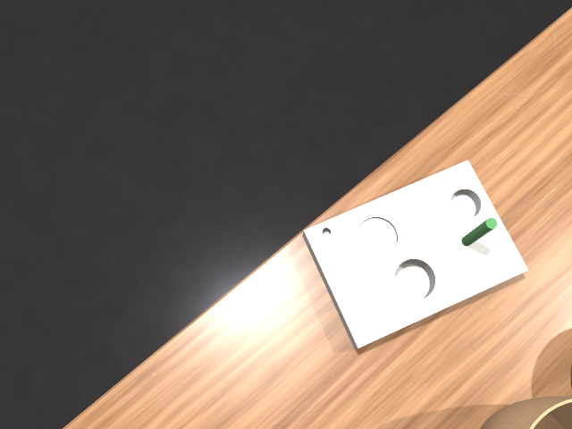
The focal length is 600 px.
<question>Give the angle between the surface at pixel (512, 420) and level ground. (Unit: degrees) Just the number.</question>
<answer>88</answer>
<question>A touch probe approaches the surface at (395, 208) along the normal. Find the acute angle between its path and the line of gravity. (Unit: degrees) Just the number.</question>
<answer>0</answer>
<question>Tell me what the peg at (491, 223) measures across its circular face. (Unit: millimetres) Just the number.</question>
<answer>8</answer>
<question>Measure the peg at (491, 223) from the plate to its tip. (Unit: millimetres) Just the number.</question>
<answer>59</answer>
